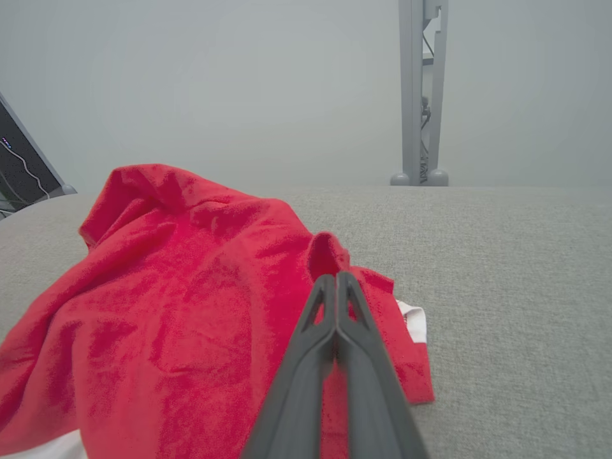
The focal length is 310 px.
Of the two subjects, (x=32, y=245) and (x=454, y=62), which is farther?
(x=454, y=62)

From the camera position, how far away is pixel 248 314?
15.4 centimetres

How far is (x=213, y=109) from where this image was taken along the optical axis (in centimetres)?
66.4

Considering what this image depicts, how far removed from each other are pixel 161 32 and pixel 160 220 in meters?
0.54

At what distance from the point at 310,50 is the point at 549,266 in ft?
1.63

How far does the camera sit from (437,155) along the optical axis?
58.4 centimetres

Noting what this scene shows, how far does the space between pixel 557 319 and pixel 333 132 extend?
51.6cm

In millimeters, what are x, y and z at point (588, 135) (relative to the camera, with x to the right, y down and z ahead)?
(459, -155, 476)

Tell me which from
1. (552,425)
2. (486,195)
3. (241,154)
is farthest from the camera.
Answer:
(241,154)

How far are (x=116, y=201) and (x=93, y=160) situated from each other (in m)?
0.79

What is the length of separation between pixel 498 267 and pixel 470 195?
12.7 cm

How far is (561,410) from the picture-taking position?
128 mm

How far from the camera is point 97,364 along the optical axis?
15.3 cm

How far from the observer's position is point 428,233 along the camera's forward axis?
25.7 cm

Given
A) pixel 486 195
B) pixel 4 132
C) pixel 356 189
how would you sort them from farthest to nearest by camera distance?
1. pixel 4 132
2. pixel 356 189
3. pixel 486 195

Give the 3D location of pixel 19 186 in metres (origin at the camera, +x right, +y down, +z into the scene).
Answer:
(-1.250, -0.186, 1.446)

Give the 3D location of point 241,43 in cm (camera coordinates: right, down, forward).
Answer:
(-11.0, -32.0, 57.3)

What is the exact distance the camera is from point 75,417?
15.5 cm

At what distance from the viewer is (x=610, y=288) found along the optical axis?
0.18 meters

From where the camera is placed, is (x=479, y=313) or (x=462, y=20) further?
(x=462, y=20)

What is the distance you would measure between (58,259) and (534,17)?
0.67m

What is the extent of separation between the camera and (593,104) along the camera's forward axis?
0.45 metres

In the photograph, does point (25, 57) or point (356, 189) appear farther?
point (25, 57)
